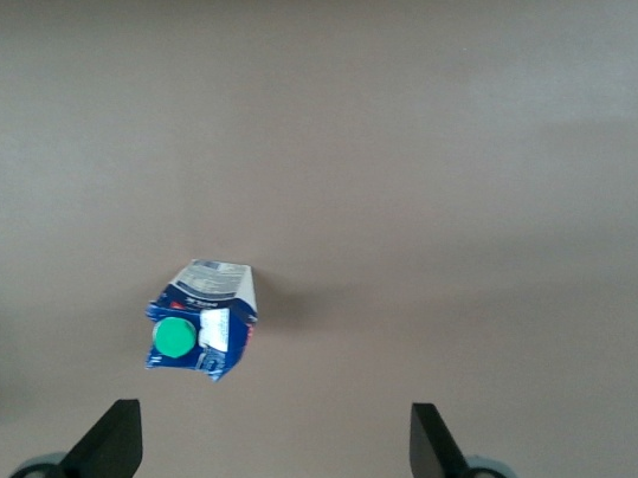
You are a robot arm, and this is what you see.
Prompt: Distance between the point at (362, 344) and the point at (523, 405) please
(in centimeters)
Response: 23.3

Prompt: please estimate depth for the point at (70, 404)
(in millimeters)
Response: 570

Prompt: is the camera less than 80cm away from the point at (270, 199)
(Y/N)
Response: Y

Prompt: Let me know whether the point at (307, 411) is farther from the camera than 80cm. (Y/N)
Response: N

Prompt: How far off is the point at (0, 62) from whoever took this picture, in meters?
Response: 0.518

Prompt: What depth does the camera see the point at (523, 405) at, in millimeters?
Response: 603

